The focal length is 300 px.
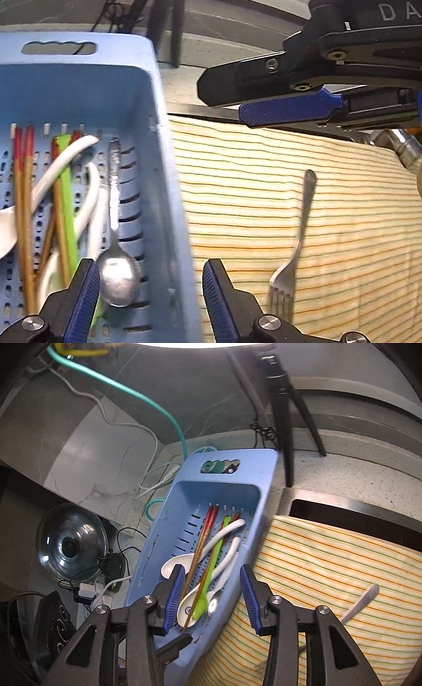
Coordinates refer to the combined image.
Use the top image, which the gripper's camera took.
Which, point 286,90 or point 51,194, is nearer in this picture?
point 286,90

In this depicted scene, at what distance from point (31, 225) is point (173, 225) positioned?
0.11 meters

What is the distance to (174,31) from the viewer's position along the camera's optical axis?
36.4 cm

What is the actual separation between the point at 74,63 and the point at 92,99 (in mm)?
41

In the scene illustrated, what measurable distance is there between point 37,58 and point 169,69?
0.22 meters

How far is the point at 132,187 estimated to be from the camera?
248mm

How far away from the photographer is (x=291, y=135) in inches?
13.21

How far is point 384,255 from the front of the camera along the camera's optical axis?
0.925 ft

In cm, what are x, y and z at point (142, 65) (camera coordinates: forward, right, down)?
(25.2, -5.8, -9.7)

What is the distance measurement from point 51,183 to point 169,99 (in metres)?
0.20

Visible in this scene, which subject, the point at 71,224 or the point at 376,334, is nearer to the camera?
the point at 71,224

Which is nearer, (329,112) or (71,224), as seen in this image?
(329,112)

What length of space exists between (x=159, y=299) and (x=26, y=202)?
4.87 inches

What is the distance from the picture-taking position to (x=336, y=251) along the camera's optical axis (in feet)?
0.85

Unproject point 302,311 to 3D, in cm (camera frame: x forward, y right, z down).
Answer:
(21.1, 7.7, 10.7)

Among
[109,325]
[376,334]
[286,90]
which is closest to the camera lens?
[286,90]

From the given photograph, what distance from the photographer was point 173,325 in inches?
5.79

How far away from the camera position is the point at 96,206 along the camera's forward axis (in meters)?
0.22

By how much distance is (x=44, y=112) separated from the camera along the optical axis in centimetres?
25.1

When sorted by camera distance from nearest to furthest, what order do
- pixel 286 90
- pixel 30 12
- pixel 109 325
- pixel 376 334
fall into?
pixel 286 90 < pixel 109 325 < pixel 376 334 < pixel 30 12

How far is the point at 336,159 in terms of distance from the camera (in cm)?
35.0

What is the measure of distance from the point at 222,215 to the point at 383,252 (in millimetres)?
197

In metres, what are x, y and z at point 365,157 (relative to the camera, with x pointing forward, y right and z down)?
(0.377, 0.217, -0.022)
